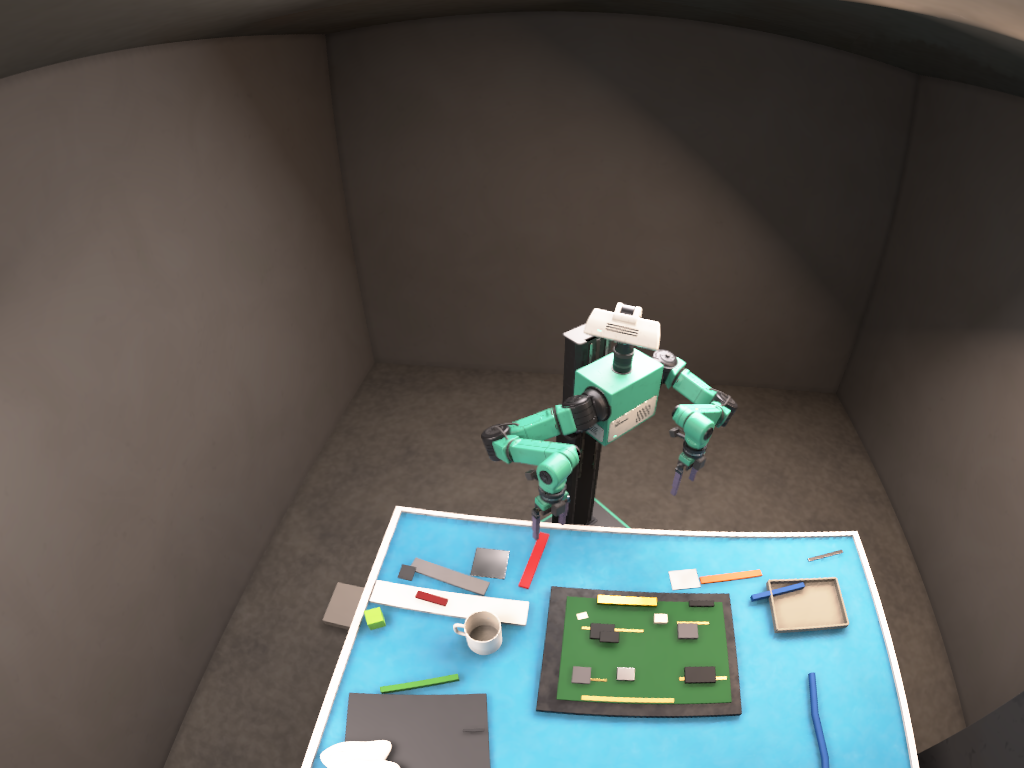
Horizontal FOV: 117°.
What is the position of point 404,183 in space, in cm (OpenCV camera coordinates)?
(-66.8, -124.7, 289.4)

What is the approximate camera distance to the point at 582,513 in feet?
6.909

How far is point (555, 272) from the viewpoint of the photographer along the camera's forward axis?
3124mm

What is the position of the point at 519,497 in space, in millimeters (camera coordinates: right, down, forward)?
(41, 615, 2666)

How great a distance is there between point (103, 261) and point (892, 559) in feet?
12.614

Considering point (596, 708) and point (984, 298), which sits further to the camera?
point (984, 298)

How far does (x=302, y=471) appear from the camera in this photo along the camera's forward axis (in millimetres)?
2755

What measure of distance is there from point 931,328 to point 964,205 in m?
0.730

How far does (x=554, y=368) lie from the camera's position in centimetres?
356.4

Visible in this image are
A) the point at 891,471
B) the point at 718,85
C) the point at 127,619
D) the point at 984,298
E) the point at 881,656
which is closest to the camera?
the point at 881,656

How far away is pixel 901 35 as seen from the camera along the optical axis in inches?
42.24

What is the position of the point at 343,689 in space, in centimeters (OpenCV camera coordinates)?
(-46.8, 84.8, 115.7)

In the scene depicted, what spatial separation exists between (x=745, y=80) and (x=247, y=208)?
2.691 meters

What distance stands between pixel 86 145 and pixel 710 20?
279.8 cm

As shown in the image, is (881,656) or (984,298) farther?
(984,298)

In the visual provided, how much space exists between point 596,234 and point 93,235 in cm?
260.6

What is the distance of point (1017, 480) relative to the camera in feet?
4.478

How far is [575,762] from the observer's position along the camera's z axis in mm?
997

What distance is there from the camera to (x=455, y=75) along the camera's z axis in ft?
8.064

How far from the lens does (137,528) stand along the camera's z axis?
146.0 cm

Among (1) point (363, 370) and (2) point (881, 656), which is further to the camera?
(1) point (363, 370)

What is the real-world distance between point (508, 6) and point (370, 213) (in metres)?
1.585

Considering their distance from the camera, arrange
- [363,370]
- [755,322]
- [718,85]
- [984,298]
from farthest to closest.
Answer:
[363,370], [755,322], [718,85], [984,298]
